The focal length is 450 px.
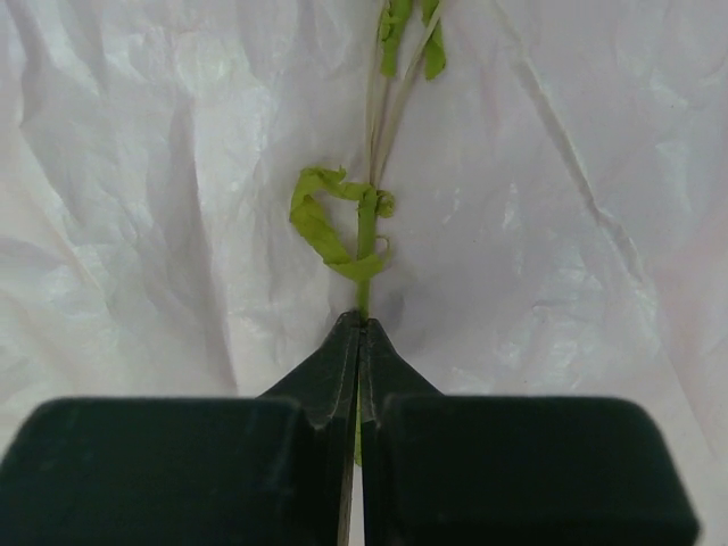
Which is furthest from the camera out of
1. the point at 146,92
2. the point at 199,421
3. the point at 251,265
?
the point at 251,265

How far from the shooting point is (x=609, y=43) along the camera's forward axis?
0.425 ft

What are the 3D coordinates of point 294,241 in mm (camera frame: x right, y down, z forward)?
(-23, -10, 142)

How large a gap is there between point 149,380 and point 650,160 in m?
0.179

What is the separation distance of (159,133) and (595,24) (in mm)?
129

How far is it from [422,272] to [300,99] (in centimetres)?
6.6

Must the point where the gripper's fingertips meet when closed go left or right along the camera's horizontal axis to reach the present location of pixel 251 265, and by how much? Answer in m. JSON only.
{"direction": "left", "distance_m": 0.034}

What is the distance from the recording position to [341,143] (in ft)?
0.436

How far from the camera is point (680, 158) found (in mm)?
142

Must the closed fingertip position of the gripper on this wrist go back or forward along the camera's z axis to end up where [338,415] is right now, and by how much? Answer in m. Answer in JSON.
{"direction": "back", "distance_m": 0.081}

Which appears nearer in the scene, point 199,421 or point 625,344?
point 199,421

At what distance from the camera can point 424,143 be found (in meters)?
0.135

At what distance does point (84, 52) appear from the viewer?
0.117m

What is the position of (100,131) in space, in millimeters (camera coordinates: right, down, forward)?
(-74, -39, 123)

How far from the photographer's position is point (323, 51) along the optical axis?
12.4cm

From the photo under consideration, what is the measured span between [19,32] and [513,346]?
0.569 feet

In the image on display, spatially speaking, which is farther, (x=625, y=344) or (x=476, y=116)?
(x=625, y=344)

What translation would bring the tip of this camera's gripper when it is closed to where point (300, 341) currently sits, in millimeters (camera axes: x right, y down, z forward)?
(-19, 6, 4)

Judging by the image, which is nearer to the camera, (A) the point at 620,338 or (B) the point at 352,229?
(B) the point at 352,229

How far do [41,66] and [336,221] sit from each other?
0.290ft

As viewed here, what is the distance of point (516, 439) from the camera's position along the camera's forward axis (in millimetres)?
32

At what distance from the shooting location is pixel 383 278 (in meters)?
0.148

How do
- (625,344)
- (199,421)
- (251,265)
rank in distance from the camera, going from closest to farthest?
(199,421) < (251,265) < (625,344)

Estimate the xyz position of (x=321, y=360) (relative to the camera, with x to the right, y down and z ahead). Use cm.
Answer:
(-1.0, 2.0, 10.1)

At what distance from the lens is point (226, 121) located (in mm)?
128

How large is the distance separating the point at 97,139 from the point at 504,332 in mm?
142

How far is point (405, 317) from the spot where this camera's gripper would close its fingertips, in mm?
17
